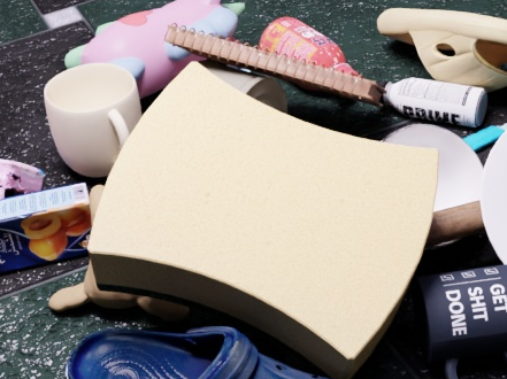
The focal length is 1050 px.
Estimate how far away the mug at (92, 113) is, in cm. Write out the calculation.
Opposite edges: (92, 63), (92, 178)
Actual size ≈ 12.1 cm
Apparent size = 178 - 63 = 115 px
Distance from the camera = focal length * actual size / apparent size = 1050 * 12.1 / 115 = 110.5 cm
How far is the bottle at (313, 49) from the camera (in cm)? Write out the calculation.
Opposite edges: (259, 41), (356, 71)
Actual size ≈ 11.6 cm
Apparent size = sqrt((356 - 259)^2 + (71 - 41)^2) = 102 px
Distance from the camera = focal length * actual size / apparent size = 1050 * 11.6 / 102 = 119.4 cm
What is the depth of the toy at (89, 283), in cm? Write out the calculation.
Opposite edges: (48, 307), (188, 307)
Actual size ≈ 12.6 cm
Apparent size = 188 - 48 = 140 px
Distance from the camera = focal length * actual size / apparent size = 1050 * 12.6 / 140 = 94.5 cm
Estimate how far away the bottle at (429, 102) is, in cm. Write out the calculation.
Opposite edges: (383, 93), (487, 109)
Actual size ≈ 11.2 cm
Apparent size = sqrt((487 - 383)^2 + (109 - 93)^2) = 105 px
Distance from the camera = focal length * actual size / apparent size = 1050 * 11.2 / 105 = 112.0 cm
